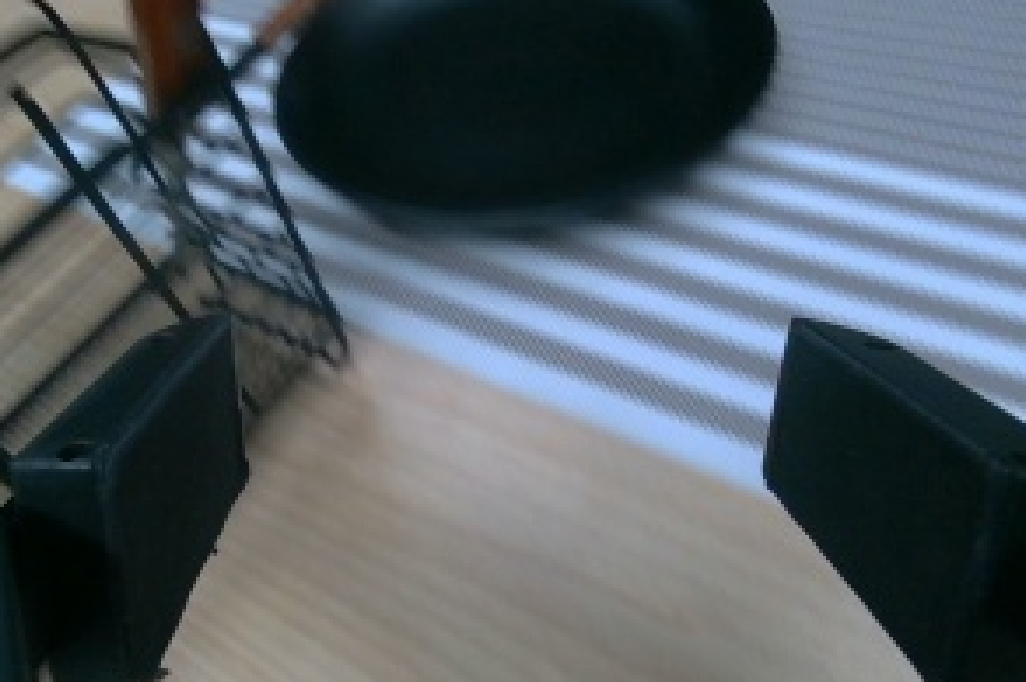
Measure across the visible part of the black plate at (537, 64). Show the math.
True span ≈ 20.7 cm
Opposite edges: (279, 106), (777, 47)
Span in pixels = √((777 - 279)² + (106 - 47)²) = 501 px
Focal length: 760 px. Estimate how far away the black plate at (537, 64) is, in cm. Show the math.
Distance from the camera = focal length × true span / span in pixels = 760 × 20.7 / 501 = 31.4 cm
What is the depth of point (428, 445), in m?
0.250
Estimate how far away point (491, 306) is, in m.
0.280
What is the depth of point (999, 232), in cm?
26.1
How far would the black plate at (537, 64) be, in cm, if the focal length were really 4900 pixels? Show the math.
Distance from the camera = focal length × true span / span in pixels = 4900 × 20.7 / 501 = 202.5 cm
